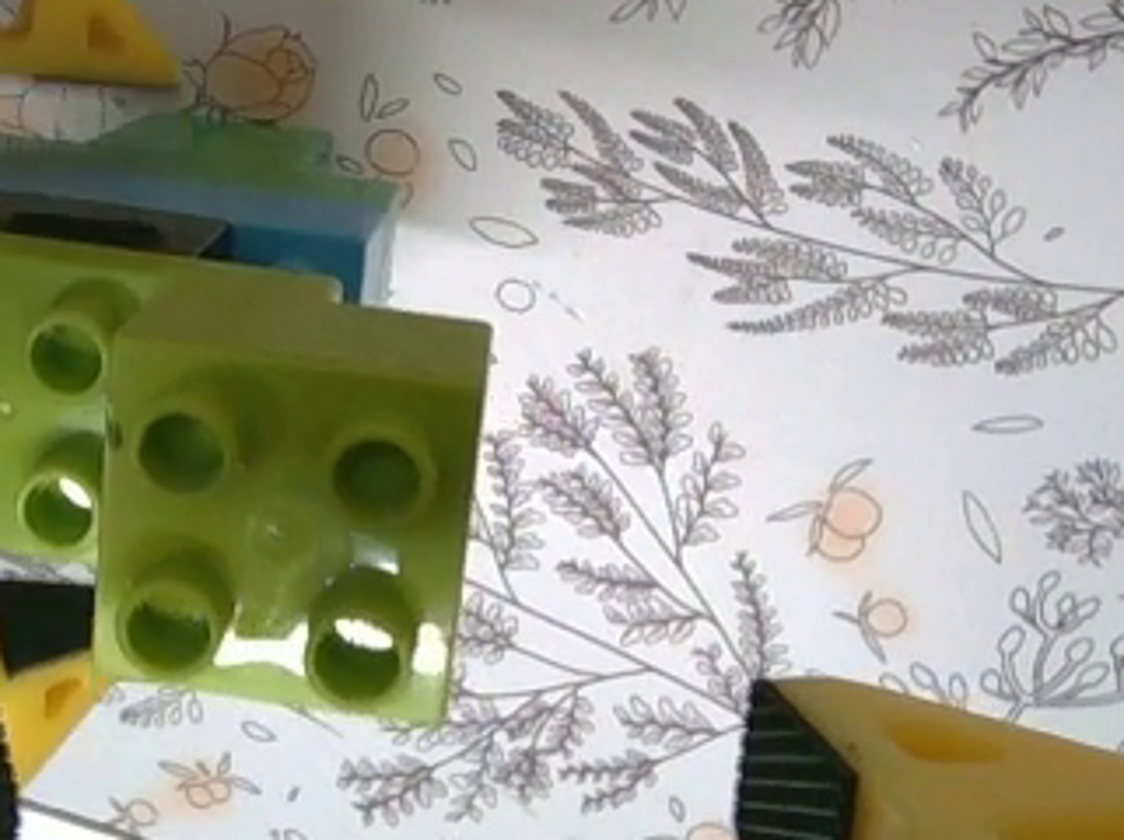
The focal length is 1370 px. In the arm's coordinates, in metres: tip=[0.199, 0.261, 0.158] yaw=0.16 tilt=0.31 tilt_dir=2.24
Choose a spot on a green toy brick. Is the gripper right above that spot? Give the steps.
Green toy brick: pixel (292, 439)
Spot straight below the gripper: (418, 591)
Offset right in the picture ≈ -0.011 m
Offset up in the picture ≈ 0.014 m
Picture right, in the arm's axes = (cos(yaw), sin(yaw)) = (cos(0.16), sin(0.16)) = (0.987, 0.159)
Picture up, in the arm's axes = (-sin(yaw), cos(yaw)) = (-0.159, 0.987)
Move = offset right × picture right + offset up × picture up = -0.011 × (0.987, 0.159) + 0.014 × (-0.159, 0.987) = (-0.013, 0.012) m
New position = tip + move = (0.199, 0.261) + (-0.013, 0.012) = (0.186, 0.273) m
Distance to move = √((-0.013)² + 0.012²) = 0.018 m
Lined up (within 0.02 m)? 0.018 < 0.02, so yes
